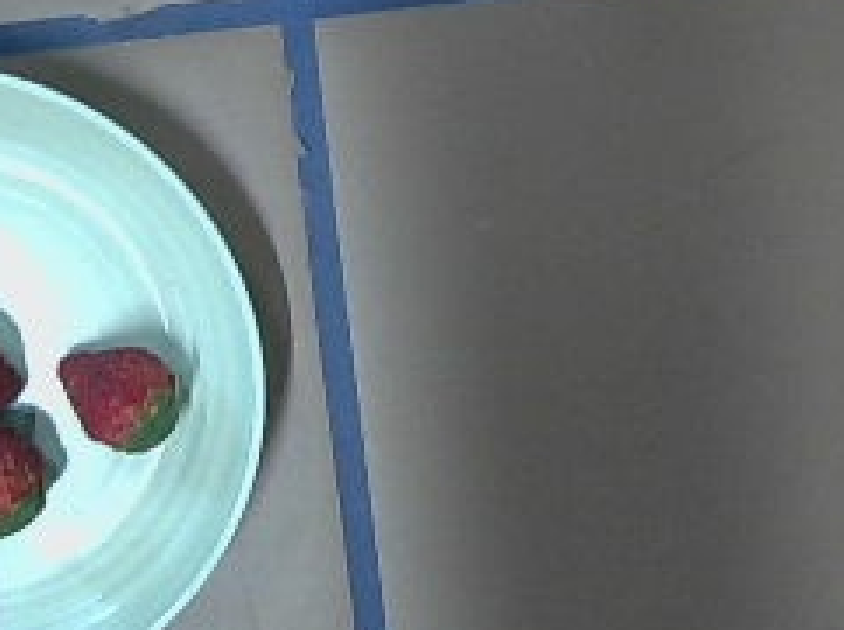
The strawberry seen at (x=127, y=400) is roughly twenty-nine millimetres across.
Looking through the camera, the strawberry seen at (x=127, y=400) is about four hundred seventy-five millimetres away.
